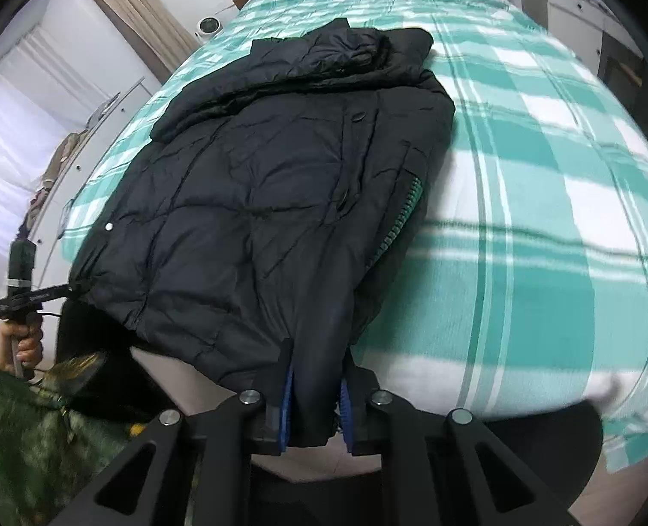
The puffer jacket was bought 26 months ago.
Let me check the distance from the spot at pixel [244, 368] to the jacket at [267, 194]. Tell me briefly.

My estimate is 11.3 cm.

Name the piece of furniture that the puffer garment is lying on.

A bed

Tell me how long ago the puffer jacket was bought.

The puffer jacket was bought 26 months ago.

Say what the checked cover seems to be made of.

The checked cover seems to be made of woven fabric.

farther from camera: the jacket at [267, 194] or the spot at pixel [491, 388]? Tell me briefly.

The jacket at [267, 194], I'd say.

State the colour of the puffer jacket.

The puffer jacket is black.

